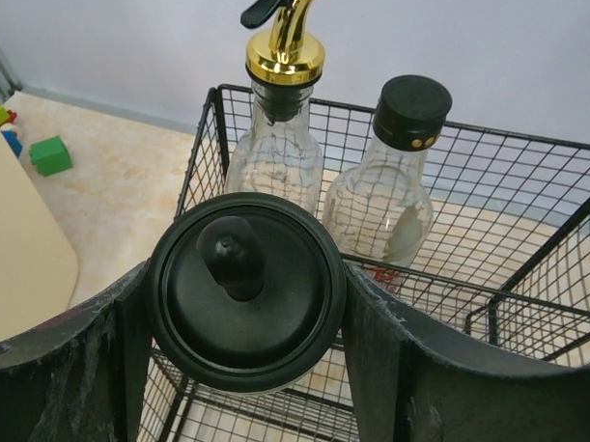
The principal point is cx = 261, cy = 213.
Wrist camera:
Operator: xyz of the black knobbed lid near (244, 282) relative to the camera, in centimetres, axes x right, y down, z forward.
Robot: (-0.4, 1.7, 10.5)
